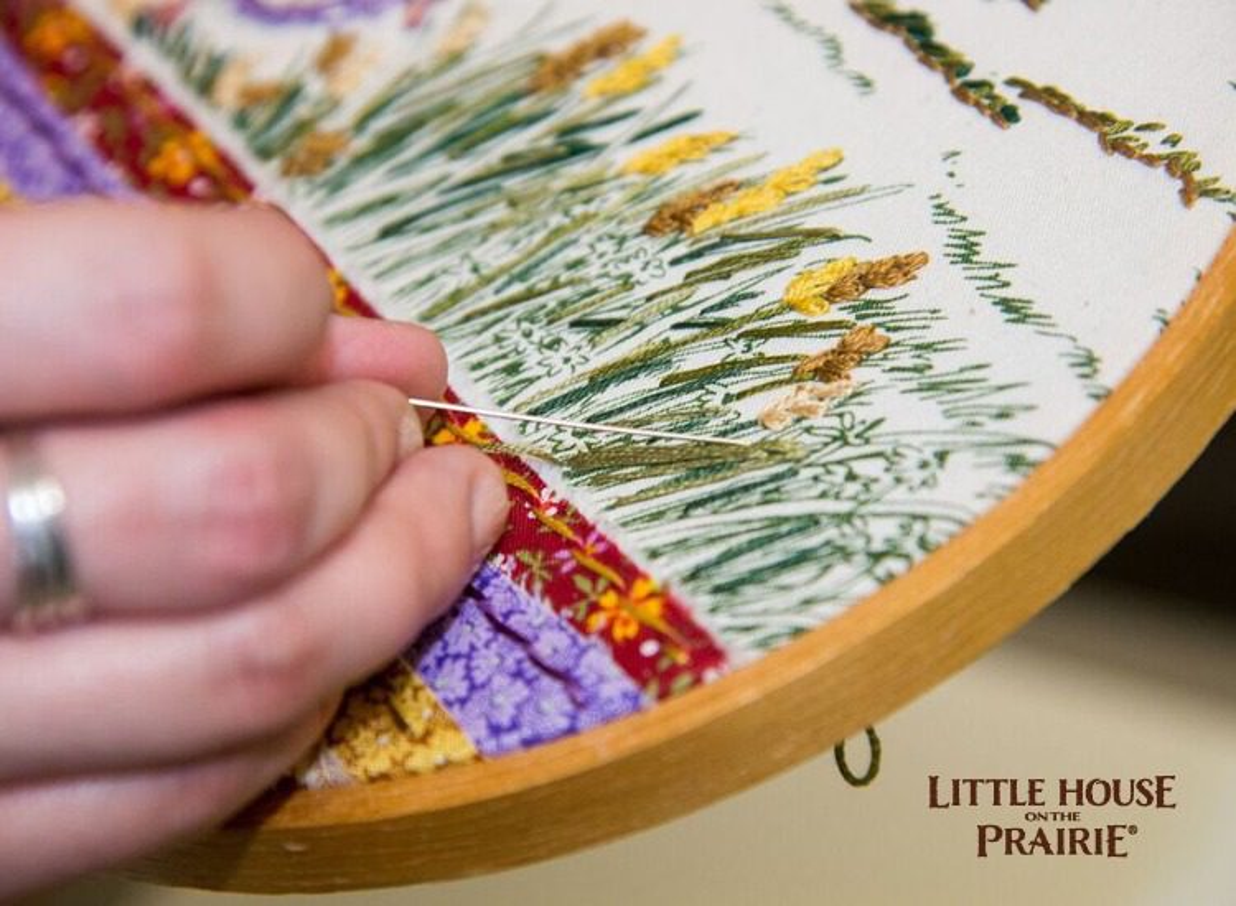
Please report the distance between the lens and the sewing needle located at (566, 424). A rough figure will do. It's roughly 8 in from the lens.
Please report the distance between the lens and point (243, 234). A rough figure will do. It's roughly 7 in from the lens.
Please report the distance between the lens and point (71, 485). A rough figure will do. It's roughly 6 in from the lens.
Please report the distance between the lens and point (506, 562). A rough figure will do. It's roughly 8 in from the lens.
